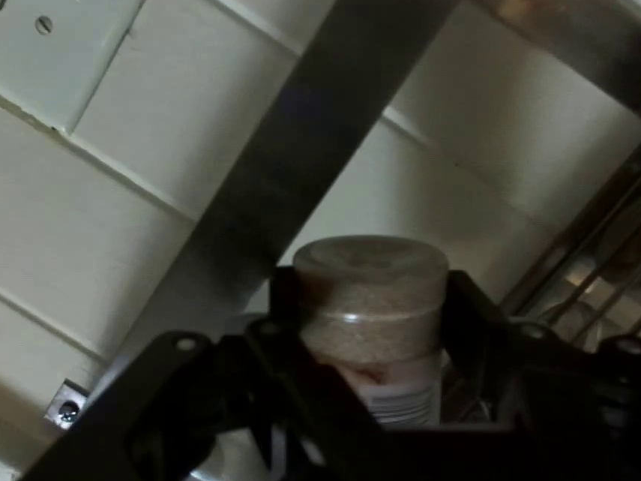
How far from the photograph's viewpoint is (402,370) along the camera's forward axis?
0.147 m

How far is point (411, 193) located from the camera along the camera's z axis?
0.232 metres

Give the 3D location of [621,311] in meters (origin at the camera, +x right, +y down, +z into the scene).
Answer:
(0.118, 0.028, 0.232)

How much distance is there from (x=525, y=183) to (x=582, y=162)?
22mm

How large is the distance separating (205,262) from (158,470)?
7.6cm

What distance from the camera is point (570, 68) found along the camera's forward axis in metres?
0.220

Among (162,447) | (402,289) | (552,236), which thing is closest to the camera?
(162,447)

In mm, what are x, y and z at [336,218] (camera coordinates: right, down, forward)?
(7, -9, 234)

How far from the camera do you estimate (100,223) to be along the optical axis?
234mm

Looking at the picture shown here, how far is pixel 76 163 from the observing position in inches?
8.91

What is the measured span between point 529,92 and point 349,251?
0.367 ft

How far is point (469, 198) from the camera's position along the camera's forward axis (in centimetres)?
23.3

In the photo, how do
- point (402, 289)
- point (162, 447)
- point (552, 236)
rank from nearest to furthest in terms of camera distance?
point (162, 447)
point (402, 289)
point (552, 236)

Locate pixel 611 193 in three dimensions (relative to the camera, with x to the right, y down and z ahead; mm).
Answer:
(113, -18, 229)

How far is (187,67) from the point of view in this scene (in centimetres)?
21.8

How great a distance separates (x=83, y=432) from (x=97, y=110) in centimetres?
16.7

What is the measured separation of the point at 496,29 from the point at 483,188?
0.199 feet

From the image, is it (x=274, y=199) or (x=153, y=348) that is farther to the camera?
(x=274, y=199)

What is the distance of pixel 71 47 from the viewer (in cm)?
21.3

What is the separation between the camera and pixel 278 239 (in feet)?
0.532

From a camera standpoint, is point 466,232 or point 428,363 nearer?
point 428,363

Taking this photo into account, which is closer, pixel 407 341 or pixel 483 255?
pixel 407 341

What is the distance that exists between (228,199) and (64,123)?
10.8 centimetres
